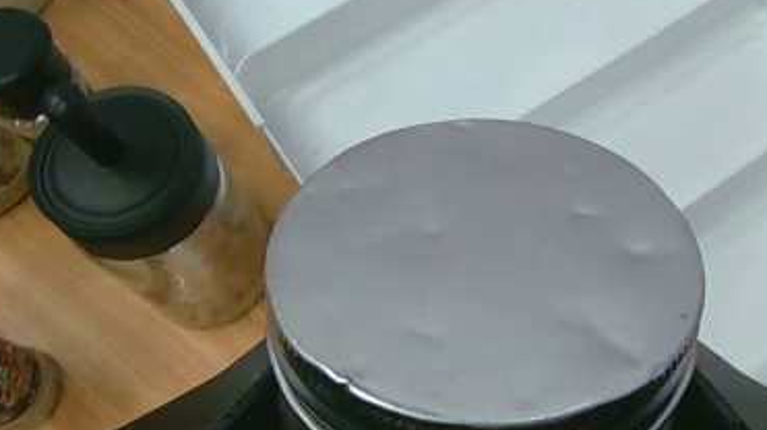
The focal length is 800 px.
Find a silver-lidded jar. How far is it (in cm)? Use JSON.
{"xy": [486, 284], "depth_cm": 9.5}
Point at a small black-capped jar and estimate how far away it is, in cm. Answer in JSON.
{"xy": [129, 176], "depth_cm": 28.1}
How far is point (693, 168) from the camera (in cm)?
39.8
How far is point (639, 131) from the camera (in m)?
0.407
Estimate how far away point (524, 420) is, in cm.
8.3
